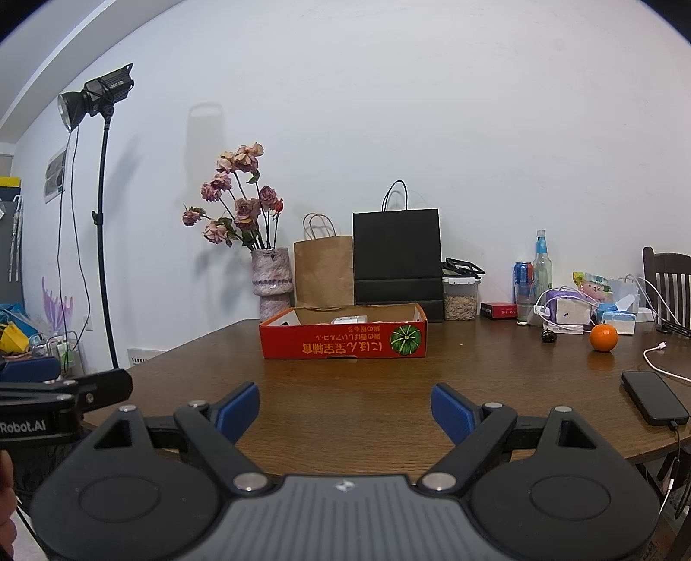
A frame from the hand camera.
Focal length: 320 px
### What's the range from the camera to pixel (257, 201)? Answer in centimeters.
~88.3 cm.

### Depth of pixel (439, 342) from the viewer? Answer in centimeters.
~69.1 cm.

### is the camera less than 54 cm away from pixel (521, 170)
No.

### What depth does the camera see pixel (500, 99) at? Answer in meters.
~0.829 m.

